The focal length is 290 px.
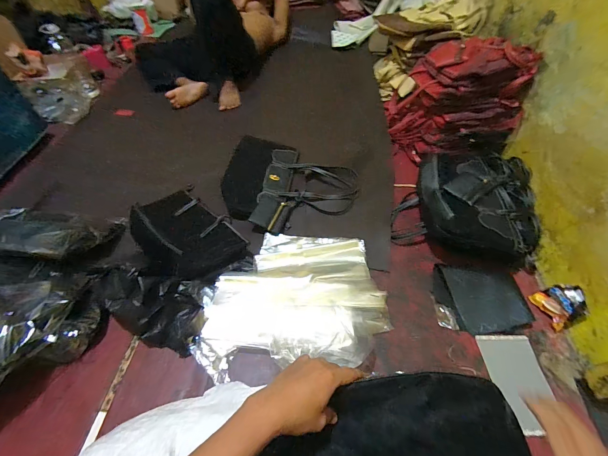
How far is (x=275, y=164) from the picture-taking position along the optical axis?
1110 mm

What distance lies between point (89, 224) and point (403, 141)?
1.230 metres

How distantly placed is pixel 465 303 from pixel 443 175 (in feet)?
1.331

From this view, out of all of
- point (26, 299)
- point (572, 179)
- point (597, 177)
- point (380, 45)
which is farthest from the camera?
point (380, 45)

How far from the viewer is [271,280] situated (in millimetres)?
764

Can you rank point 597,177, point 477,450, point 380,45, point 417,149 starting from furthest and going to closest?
1. point 380,45
2. point 417,149
3. point 597,177
4. point 477,450

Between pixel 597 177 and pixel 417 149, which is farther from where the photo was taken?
pixel 417 149

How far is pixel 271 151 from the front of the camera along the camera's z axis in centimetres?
113.9

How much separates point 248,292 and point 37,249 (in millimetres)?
494

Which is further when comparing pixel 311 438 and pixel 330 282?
pixel 330 282

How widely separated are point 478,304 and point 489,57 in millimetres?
828

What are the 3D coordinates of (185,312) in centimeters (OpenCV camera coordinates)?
(-29.1, 20.5, 70.1)

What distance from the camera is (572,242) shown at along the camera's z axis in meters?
0.775

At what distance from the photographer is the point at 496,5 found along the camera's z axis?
133.3cm

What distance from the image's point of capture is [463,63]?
1.014 m

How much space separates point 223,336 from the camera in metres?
0.706

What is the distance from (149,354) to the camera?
0.683m

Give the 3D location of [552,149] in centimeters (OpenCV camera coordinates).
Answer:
(75.2, -23.8, 86.9)

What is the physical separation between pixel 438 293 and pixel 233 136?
0.924m

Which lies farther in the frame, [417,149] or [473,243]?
[417,149]

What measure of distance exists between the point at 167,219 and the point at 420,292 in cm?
74.5

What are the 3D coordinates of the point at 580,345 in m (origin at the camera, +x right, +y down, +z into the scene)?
(0.683, 0.290, 0.709)

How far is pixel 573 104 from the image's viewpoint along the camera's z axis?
813mm
